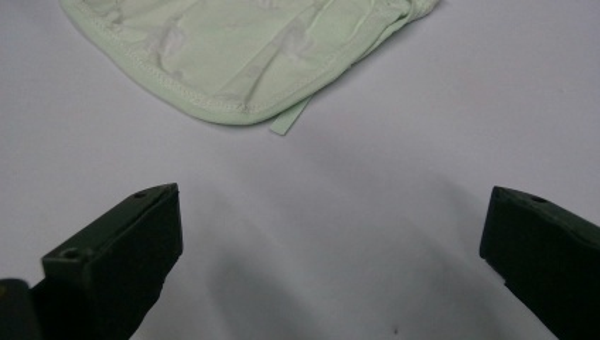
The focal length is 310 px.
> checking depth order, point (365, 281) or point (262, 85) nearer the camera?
point (365, 281)
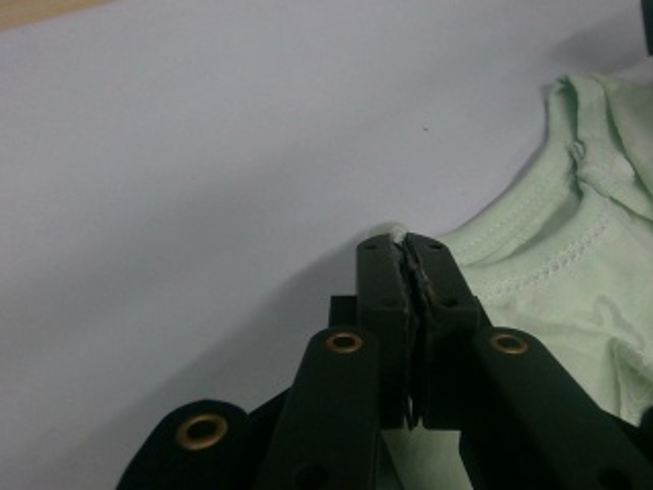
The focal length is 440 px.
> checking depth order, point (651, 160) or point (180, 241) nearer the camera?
point (180, 241)
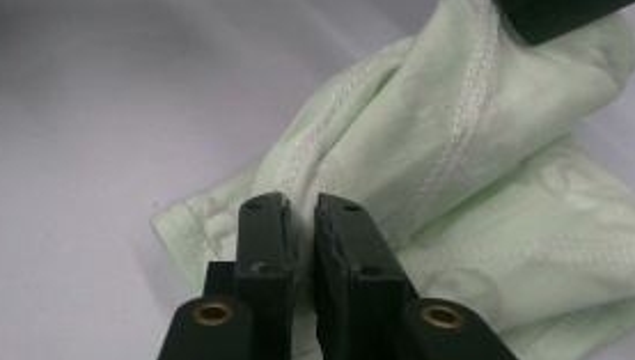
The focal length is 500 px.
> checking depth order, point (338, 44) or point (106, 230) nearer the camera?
point (106, 230)
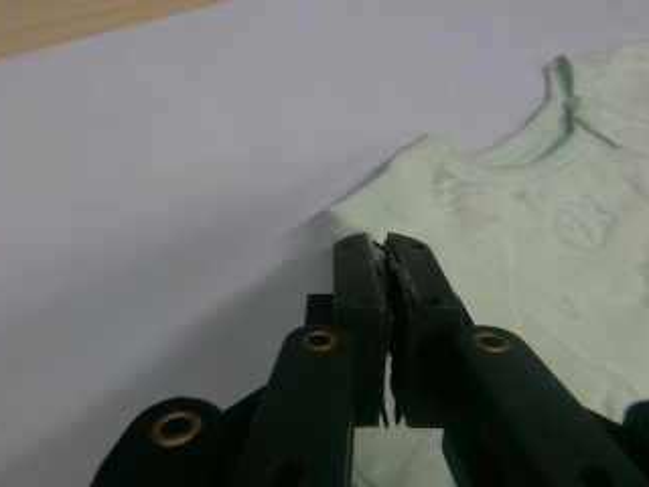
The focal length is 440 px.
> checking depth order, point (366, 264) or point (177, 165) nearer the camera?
point (366, 264)
